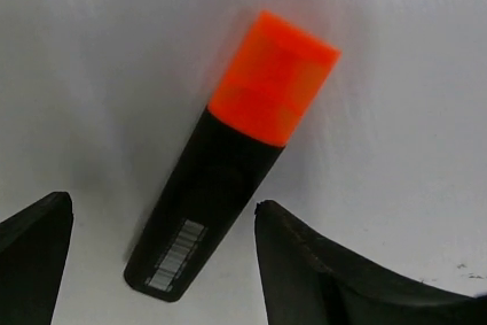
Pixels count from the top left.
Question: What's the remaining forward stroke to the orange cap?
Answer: 1.6 centimeters

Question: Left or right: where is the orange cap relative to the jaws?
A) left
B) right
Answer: B

